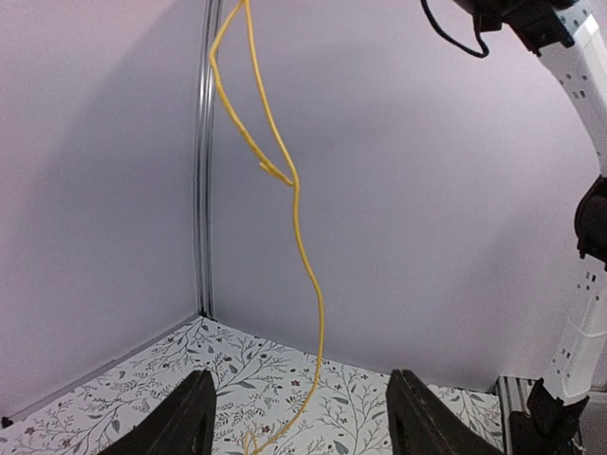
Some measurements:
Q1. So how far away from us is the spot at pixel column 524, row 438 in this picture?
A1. 345 millimetres.

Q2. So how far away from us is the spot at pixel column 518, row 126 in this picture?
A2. 464 millimetres.

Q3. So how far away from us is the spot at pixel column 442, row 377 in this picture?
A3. 599 millimetres.

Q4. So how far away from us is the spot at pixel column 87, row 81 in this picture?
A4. 434 millimetres.

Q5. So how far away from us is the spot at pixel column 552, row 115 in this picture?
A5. 432 millimetres.

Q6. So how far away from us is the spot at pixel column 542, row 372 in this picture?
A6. 505 millimetres.

